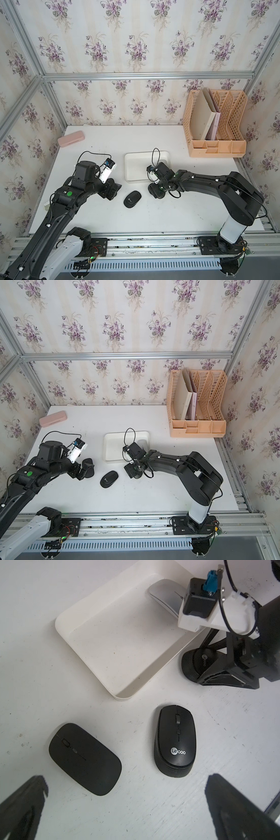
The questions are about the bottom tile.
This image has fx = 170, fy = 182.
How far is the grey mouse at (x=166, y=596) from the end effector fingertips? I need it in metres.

0.360m

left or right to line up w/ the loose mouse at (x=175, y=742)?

Right

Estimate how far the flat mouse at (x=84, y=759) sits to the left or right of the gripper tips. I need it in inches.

2.4in to the left

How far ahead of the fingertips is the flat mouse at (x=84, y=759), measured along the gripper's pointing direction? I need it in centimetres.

10.9cm

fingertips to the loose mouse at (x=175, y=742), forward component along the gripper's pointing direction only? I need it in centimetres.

12.1cm

